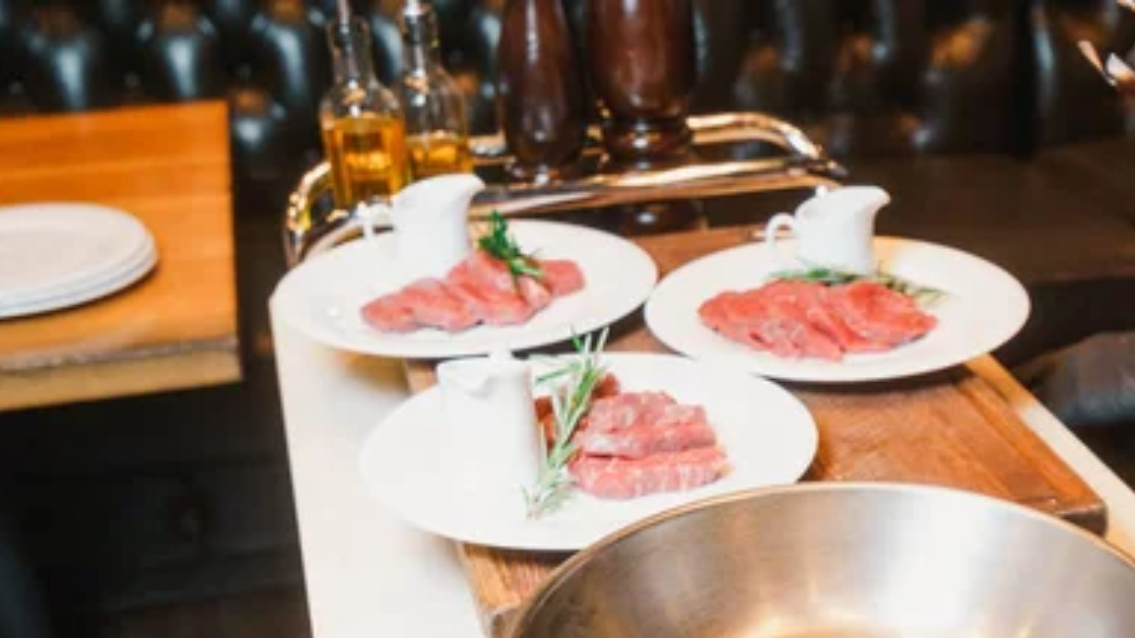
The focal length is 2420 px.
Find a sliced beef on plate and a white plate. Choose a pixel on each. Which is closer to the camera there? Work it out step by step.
Sliced beef on plate: pixel (817, 317), depth ≈ 144.0 cm
White plate: pixel (586, 518), depth ≈ 124.5 cm
Depths: 124.5 < 144.0
Answer: white plate
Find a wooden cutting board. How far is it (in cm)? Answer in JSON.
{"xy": [849, 441], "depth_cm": 135.8}
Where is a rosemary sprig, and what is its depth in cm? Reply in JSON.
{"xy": [566, 420], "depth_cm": 128.8}
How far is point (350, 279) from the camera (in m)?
1.528
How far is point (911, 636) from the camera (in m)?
1.123
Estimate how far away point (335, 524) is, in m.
1.331
